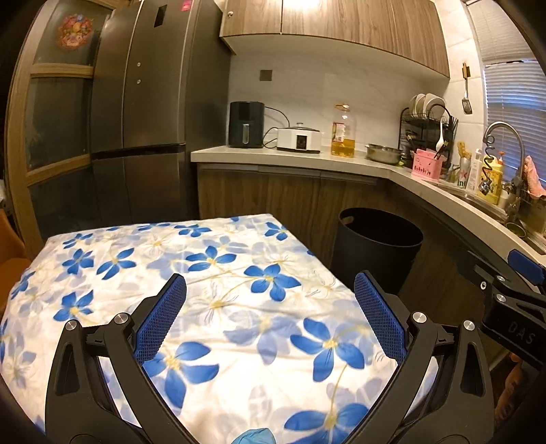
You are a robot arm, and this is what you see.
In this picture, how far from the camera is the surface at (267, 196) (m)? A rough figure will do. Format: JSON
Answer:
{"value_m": 1.02}
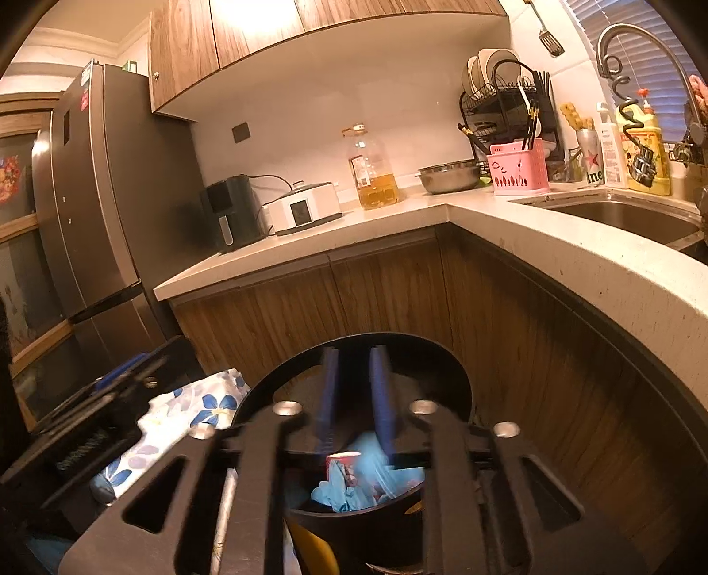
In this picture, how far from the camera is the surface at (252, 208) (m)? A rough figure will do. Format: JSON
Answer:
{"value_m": 1.09}
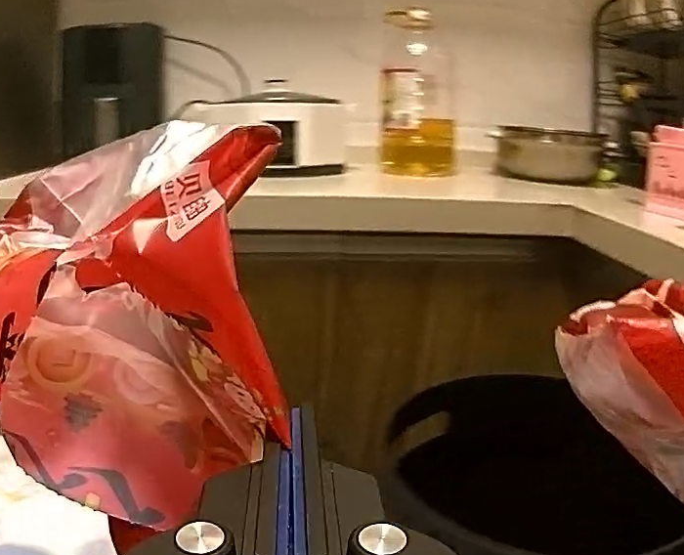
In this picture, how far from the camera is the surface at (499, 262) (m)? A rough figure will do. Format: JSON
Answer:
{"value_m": 0.88}
